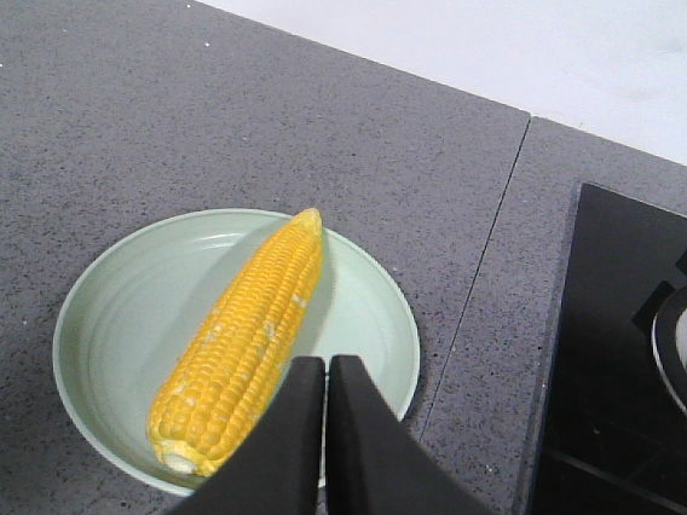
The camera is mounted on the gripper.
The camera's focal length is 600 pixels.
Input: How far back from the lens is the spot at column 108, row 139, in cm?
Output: Close to 46.1 cm.
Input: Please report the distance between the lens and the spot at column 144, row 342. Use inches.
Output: Roughly 12.9 in.
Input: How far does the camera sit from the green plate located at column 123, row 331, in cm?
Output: About 32.8 cm from the camera.
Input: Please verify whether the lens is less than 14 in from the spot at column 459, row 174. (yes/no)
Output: no
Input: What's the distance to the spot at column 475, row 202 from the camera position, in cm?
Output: About 48.5 cm.
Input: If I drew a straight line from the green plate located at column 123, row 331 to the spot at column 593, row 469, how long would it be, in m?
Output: I'd say 0.261 m.
